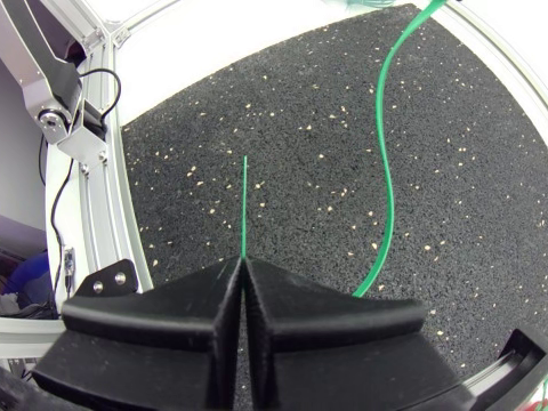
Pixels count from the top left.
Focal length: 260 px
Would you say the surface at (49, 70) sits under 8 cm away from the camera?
no
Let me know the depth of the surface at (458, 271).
21.6 cm
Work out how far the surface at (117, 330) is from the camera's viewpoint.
3.4 cm
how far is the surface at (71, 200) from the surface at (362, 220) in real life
44.6 cm
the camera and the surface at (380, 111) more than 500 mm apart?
no
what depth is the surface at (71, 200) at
34.7 cm
